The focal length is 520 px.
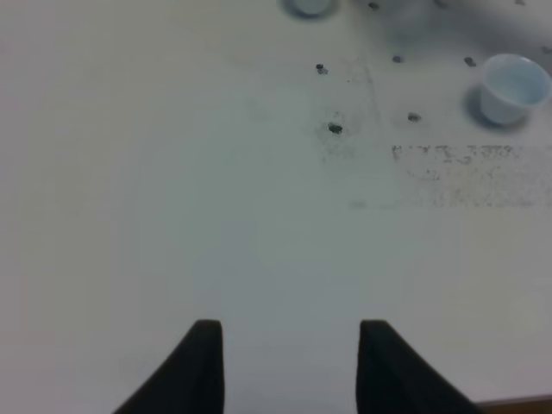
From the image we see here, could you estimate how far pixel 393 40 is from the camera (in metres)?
0.438

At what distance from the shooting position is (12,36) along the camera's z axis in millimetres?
423

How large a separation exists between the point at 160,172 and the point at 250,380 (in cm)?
15.4

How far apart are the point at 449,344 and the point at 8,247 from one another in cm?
27.4

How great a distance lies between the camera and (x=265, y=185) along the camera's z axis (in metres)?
0.359

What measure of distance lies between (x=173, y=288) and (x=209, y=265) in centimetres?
2.6

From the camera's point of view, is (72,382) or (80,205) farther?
(80,205)

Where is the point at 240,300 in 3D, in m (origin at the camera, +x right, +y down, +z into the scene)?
(-0.024, 0.054, 0.315)

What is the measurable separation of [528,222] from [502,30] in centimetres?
19.1

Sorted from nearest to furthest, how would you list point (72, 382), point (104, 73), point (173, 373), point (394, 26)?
point (173, 373) < point (72, 382) < point (104, 73) < point (394, 26)

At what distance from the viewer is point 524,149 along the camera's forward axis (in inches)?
15.12

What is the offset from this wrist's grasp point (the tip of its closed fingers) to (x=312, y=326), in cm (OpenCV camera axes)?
(1.5, 3.8, 18.5)

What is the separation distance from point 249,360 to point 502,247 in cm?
17.8

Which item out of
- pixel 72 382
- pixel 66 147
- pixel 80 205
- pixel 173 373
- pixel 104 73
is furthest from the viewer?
pixel 104 73

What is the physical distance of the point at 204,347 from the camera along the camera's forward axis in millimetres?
104

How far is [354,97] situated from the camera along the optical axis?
404 millimetres

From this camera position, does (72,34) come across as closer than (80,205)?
No

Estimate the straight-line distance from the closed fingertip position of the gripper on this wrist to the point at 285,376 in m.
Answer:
0.181

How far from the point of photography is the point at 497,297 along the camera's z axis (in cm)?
32.3

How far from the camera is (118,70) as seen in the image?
40.9 centimetres

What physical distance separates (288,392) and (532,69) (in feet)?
0.966

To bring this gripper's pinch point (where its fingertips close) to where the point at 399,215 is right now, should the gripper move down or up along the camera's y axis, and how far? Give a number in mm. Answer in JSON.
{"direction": "up", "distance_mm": 27}

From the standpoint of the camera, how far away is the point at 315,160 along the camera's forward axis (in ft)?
1.219

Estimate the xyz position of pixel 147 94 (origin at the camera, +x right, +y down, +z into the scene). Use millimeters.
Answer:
(-101, -88, 397)

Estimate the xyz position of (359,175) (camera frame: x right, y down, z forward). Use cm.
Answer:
(5.5, -2.4, 36.7)

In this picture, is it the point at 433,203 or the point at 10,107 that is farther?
the point at 10,107

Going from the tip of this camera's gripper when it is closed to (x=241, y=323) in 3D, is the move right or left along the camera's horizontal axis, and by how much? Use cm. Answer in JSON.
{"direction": "left", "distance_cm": 2.6}
